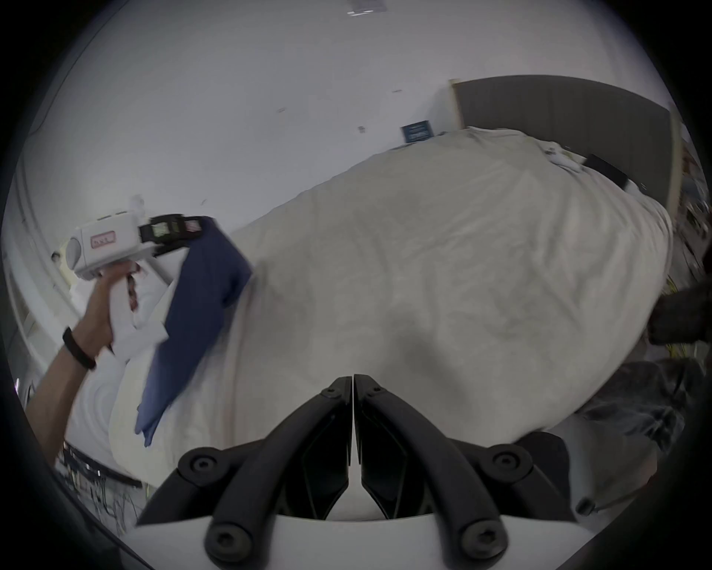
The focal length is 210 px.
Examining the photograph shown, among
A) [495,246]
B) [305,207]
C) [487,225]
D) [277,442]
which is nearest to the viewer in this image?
[277,442]

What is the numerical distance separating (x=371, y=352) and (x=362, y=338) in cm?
2.5

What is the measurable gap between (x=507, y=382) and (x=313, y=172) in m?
1.209

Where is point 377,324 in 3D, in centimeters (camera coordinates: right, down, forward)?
(2.8, 5.3, 28.1)

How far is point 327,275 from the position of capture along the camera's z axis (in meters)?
0.395

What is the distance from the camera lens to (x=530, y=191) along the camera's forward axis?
338mm

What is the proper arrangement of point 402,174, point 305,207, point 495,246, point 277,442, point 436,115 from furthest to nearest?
1. point 436,115
2. point 305,207
3. point 402,174
4. point 495,246
5. point 277,442

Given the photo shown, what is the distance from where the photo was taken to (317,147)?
38.14 inches

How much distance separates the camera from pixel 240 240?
849 millimetres

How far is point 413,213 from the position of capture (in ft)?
1.430

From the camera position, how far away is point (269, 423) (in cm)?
22.9

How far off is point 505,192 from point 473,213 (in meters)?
0.124

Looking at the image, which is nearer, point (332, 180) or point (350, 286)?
point (350, 286)

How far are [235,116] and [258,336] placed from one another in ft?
3.783

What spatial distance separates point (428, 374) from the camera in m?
0.211

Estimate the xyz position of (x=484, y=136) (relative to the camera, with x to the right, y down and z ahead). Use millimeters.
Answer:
(540, -631, 638)

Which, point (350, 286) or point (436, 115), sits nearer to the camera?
point (350, 286)

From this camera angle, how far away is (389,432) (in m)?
0.063

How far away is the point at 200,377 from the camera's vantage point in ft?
1.085

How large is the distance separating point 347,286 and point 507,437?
0.307m

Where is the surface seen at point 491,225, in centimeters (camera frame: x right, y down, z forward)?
(24.6, -10.8, 32.2)

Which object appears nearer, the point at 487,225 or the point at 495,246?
the point at 495,246

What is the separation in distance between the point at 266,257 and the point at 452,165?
0.628m
